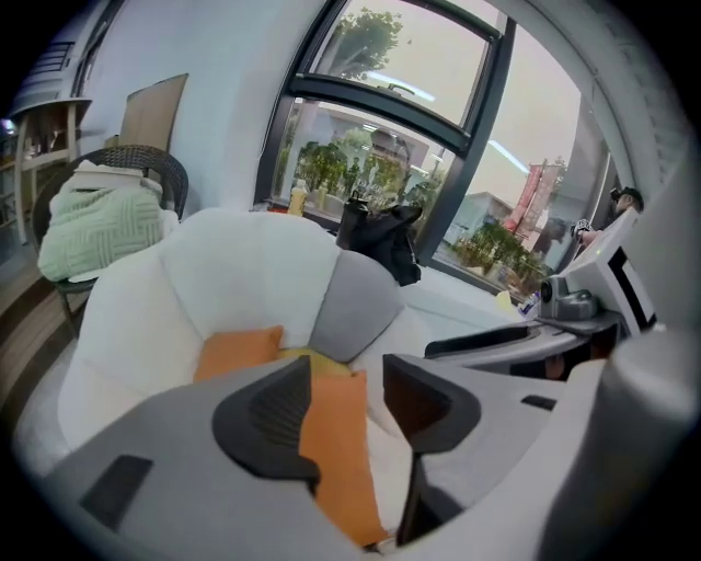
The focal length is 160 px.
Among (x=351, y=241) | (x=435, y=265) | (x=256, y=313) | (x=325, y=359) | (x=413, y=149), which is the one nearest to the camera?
(x=256, y=313)

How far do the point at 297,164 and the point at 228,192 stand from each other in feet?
1.344

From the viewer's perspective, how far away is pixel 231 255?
33.5cm

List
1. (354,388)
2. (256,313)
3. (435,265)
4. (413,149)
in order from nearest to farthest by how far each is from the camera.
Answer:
(354,388), (256,313), (413,149), (435,265)

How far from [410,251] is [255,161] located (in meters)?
0.755

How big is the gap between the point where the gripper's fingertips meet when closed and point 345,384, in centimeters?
23.8

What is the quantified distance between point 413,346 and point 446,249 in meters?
0.795

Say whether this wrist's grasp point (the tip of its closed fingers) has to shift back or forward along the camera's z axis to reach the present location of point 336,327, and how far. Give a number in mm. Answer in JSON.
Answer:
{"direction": "forward", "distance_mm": 345}

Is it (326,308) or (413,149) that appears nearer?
(326,308)

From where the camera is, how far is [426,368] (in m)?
0.078

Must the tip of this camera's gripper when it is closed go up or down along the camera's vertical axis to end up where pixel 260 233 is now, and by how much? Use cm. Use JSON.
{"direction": "up", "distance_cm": 16.7}

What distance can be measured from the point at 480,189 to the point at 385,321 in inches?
36.66

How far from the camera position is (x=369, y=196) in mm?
827

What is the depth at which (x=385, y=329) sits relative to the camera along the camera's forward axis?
0.472 metres

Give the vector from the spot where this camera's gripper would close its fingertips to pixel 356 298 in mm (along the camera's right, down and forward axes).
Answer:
(15, 4, 349)

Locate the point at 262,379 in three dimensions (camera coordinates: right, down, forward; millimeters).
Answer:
(-43, 50, 69)

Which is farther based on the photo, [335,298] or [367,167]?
[367,167]

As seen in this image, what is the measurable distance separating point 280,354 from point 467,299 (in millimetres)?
820

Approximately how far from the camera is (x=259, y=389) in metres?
0.061

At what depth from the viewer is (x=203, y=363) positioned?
8.87 inches

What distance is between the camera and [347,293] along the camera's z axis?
1.513 feet

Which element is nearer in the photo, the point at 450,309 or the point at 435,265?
the point at 450,309

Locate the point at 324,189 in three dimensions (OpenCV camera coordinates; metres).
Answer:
(-0.127, -0.482, 0.825)

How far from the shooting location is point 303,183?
1.905 feet

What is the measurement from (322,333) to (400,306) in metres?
0.246

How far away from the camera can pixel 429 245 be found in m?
0.780

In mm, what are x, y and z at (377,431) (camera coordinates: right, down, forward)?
(68, 363, 306)
